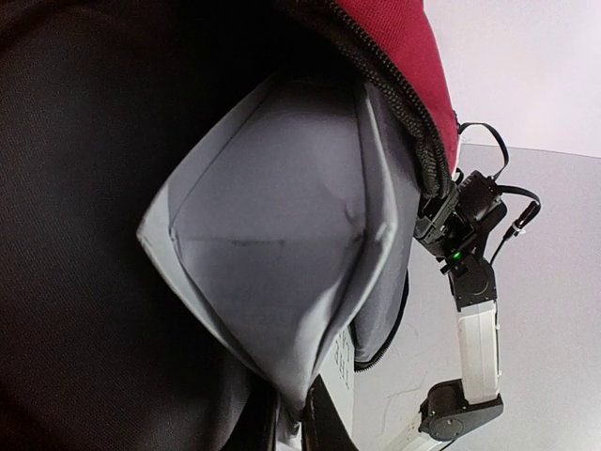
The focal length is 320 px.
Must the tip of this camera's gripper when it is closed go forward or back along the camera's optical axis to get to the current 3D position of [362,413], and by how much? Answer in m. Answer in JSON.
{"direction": "forward", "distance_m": 0.611}

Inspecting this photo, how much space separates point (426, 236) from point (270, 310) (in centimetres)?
29.5

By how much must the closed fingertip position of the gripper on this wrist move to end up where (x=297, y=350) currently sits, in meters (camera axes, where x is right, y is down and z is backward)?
(0.001, -0.021, 0.023)

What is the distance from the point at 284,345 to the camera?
0.234ft

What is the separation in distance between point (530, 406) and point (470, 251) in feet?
2.043

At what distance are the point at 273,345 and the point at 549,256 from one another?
85.2cm

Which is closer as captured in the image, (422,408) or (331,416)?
(331,416)

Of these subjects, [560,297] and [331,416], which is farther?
[560,297]

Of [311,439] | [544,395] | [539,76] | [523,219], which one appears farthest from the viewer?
[544,395]

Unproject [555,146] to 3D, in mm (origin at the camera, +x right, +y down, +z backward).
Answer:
(678, -189, -617)

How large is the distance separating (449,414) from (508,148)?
65.7 cm

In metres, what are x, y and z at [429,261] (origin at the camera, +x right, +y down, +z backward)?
(0.326, 0.100, -0.711)

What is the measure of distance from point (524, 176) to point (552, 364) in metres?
0.494

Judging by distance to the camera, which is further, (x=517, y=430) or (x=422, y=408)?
(x=517, y=430)

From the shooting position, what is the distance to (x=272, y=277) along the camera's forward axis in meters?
0.075

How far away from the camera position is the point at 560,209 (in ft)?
2.047

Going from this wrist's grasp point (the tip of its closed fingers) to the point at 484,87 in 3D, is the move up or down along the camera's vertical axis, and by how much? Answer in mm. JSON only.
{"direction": "up", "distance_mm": 290}

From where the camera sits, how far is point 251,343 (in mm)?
73

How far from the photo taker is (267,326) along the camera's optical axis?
73 mm

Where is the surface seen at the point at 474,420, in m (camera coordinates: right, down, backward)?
(0.290, 0.320, -0.383)

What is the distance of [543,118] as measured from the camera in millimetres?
515

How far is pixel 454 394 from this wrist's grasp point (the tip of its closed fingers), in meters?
0.492

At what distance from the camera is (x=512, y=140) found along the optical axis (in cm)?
65.7

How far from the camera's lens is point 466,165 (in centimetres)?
72.4

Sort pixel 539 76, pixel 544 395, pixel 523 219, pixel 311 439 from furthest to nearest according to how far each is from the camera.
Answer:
pixel 544 395, pixel 539 76, pixel 523 219, pixel 311 439

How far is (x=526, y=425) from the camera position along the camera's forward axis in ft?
1.835

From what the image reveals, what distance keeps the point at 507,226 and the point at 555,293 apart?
8.74 inches
